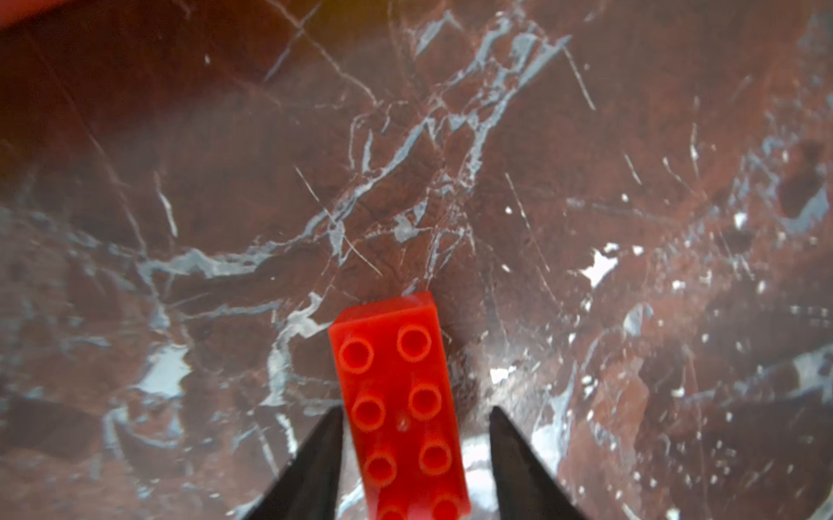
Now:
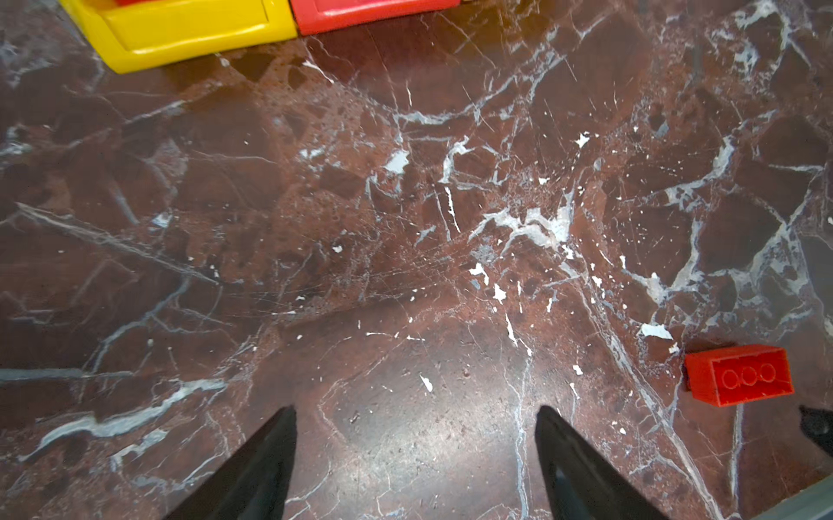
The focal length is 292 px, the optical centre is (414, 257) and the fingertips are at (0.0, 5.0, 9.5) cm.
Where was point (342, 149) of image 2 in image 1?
[39, 359]
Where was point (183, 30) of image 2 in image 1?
out of view
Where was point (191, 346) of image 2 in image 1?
out of view
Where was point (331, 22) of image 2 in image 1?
out of view
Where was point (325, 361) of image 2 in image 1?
out of view
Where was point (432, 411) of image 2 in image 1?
out of view
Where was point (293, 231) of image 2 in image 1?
out of view
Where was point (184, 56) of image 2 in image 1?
out of view
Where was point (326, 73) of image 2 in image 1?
out of view
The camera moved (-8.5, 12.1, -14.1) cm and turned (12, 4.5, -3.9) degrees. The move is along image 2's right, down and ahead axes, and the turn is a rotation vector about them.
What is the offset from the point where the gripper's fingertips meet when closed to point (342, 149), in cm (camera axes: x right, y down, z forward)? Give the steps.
Same point in image 1: (39, 359)
Lens distortion: small
Corrected for the turn = (39, 359) rotated by (-12, -4.5, 3.9) degrees = (-84, 419)
Shift in x = -84 - 342 = -426 px
Pixels from centre = -84 - 414 = -498 px
Depth = (focal length * move right - pixels from centre * move ahead) / shift = (292 * (-8.5) - (-498) * (-14.1)) / (-426) = (-2482 - 7021.8) / (-426) = -9503.8 / (-426) = 22.3 cm
Right of the camera ≈ -5.5 cm
Down from the camera ≈ -7.8 cm
From the fingertips = (right, down, depth) - fingertips = (-5.5, -7.8, 22.3) - (0.0, 5.0, 9.5) = (-5.5, -12.8, 12.8) cm
Between the fingers? no
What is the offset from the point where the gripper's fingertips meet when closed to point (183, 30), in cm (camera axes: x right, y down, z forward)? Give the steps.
Same point in image 1: out of view, so can't triangulate
Depth by eye ≈ 18.4 cm
Right of the camera ≈ -14.6 cm
Down from the camera ≈ -13.5 cm
From the fingertips = (right, down, depth) - fingertips = (-14.6, -13.5, 18.4) - (0.0, 5.0, 9.5) = (-14.6, -18.5, 8.9) cm
Between the fingers? no
